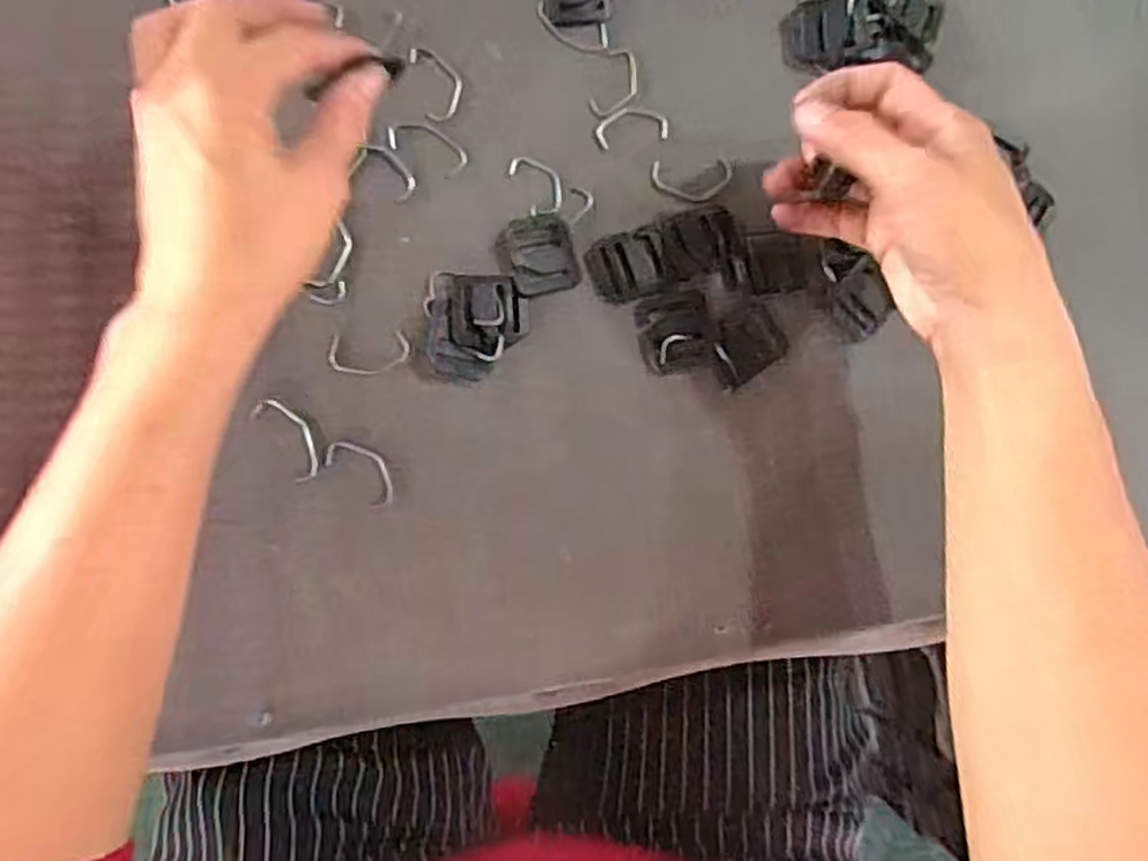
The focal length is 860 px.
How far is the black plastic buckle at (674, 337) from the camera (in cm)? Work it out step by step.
Edge pixels: (674, 289), (674, 374)
Physical size ≈ 3.9 cm
Apparent size = 374 − 289 = 85 px
Depth = focal length × physical size / apparent size = 860 × 3.9 / 85 = 39.5 cm
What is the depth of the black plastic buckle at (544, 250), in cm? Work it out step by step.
Edge pixels: (528, 215), (549, 295)
Physical size ≈ 3.7 cm
Apparent size = √((549 − 528)² + (295 − 215)²) = 83 px
Depth = focal length × physical size / apparent size = 860 × 3.7 / 83 = 38.3 cm
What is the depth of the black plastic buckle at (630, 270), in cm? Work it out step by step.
Edge pixels: (586, 269), (660, 250)
Physical size ≈ 3.5 cm
Apparent size = √((660 − 586)² + (269 − 250)²) = 76 px
Depth = focal length × physical size / apparent size = 860 × 3.5 / 76 = 39.6 cm
